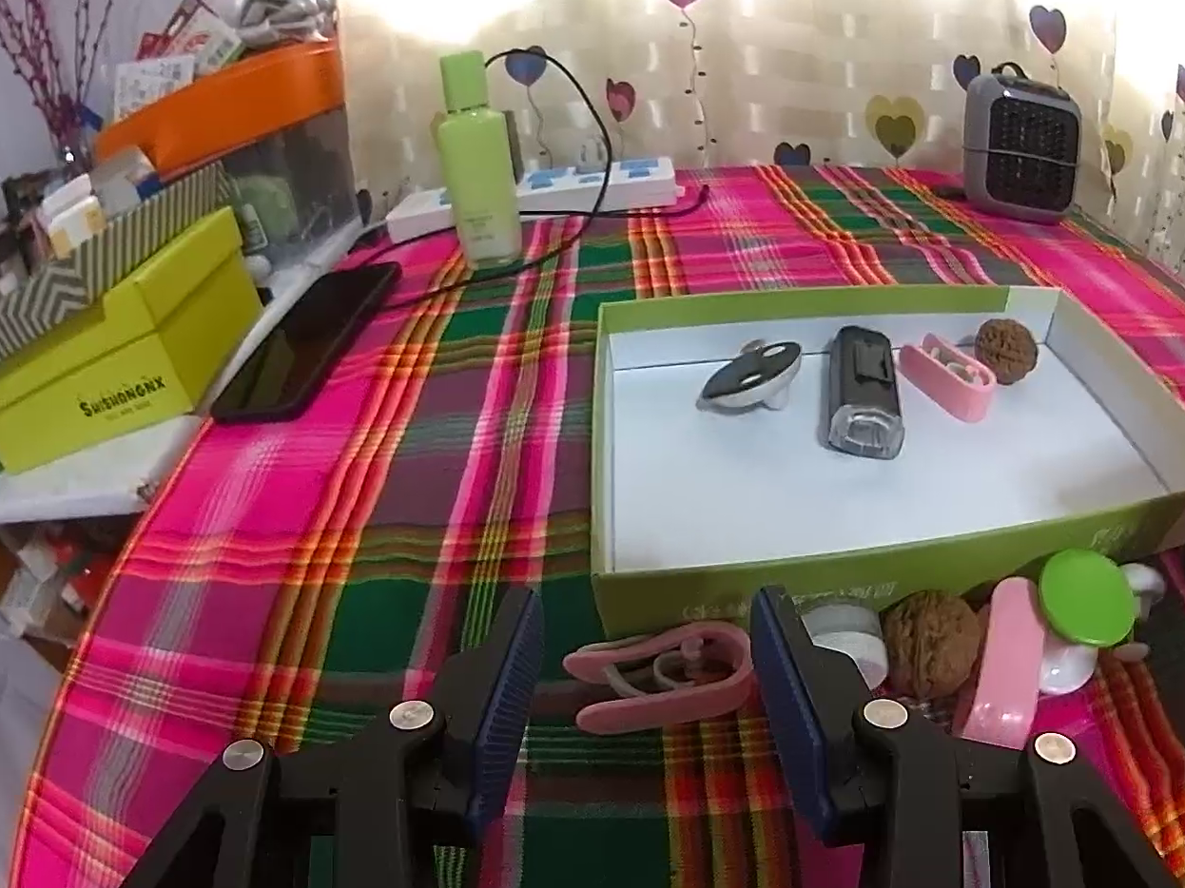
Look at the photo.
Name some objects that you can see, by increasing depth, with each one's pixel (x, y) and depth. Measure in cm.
- pink clip: [999, 707], 11.5 cm
- green round lid: [1086, 599], 12.3 cm
- brown walnut: [933, 638], 13.2 cm
- pink clip: [674, 656], 14.7 cm
- pink clip: [960, 383], 21.6 cm
- black white oval gadget: [764, 375], 22.5 cm
- brown walnut: [1008, 348], 22.7 cm
- black smartphone: [281, 377], 28.3 cm
- green bottle: [472, 141], 32.6 cm
- orange storage box lid: [238, 106], 35.3 cm
- gray portable heater: [1021, 137], 36.9 cm
- white power strip: [634, 183], 43.7 cm

